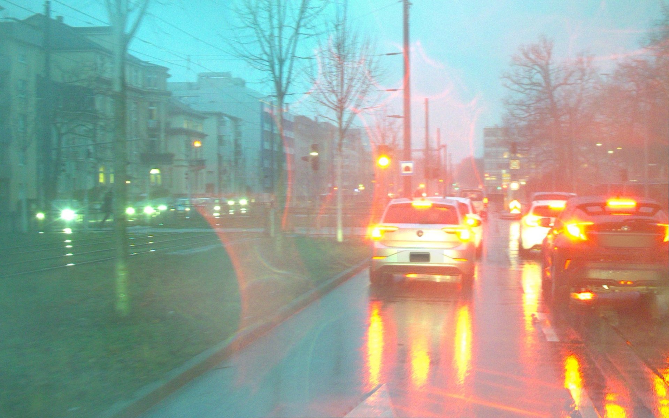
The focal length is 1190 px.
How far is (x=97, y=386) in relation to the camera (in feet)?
27.9

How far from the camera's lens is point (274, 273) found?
2092cm

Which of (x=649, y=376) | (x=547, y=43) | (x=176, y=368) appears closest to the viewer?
(x=176, y=368)

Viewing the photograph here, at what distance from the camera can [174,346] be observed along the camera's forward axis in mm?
10990

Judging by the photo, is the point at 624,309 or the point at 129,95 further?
the point at 624,309

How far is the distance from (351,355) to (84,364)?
942 cm

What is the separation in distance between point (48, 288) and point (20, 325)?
168 inches

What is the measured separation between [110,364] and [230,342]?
1.71 meters

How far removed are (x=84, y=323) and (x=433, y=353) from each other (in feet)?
23.5

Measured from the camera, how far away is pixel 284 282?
1845cm

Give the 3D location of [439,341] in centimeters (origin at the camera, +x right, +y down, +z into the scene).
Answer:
(169, 214, 1881)

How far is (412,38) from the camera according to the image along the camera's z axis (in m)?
49.2

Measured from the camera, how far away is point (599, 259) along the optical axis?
1543 centimetres

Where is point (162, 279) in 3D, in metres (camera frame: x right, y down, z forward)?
(-2.79, 1.22, 19.59)

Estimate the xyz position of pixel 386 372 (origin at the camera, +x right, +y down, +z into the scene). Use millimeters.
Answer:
(849, 2619, 18737)

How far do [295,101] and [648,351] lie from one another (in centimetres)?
958

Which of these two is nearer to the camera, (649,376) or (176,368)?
(176,368)

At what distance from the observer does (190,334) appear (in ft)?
39.1

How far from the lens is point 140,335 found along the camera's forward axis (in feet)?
38.1

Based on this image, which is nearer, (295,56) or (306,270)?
(306,270)

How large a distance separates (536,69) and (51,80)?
33.3 m

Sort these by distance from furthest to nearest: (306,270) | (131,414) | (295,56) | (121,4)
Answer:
(295,56) → (306,270) → (121,4) → (131,414)

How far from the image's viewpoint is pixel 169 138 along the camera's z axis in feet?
200
